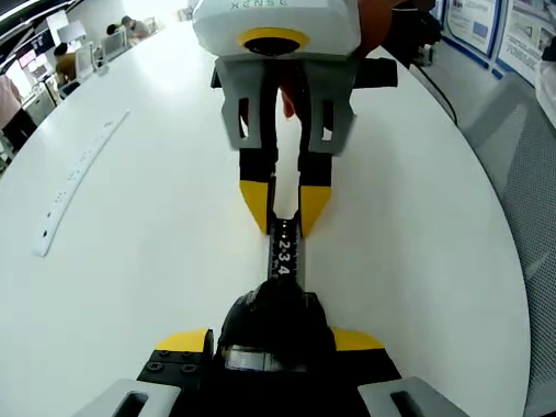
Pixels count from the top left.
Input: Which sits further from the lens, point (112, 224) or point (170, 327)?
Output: point (112, 224)
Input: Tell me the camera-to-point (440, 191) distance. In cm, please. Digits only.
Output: 20.7
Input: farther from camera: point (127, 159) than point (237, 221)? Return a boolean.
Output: true
